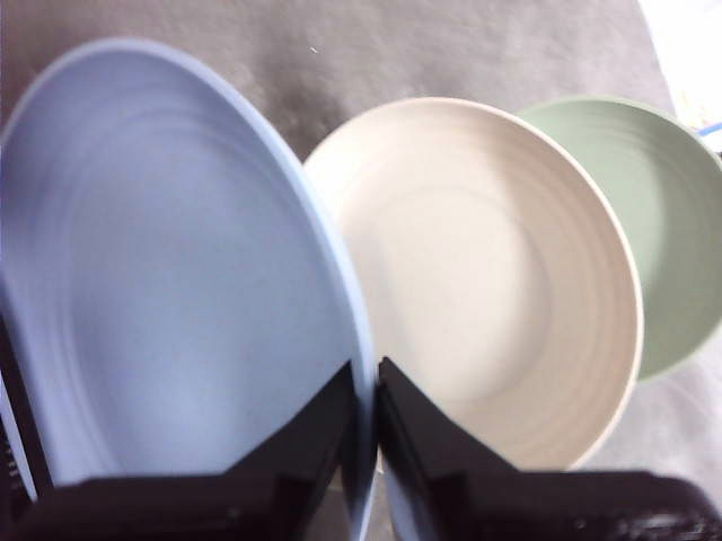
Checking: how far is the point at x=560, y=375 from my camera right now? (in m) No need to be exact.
The point at x=560, y=375 sits about 0.24 m away.
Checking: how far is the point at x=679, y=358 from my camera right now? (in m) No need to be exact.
The point at x=679, y=358 sits about 0.31 m away.
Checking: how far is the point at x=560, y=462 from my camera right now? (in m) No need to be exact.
The point at x=560, y=462 sits about 0.22 m away.
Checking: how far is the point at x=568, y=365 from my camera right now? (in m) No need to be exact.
The point at x=568, y=365 sits about 0.24 m away.
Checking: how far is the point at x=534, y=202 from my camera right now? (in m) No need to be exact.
The point at x=534, y=202 sits about 0.24 m away.
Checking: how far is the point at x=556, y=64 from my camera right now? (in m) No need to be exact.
The point at x=556, y=64 sits about 0.60 m away.
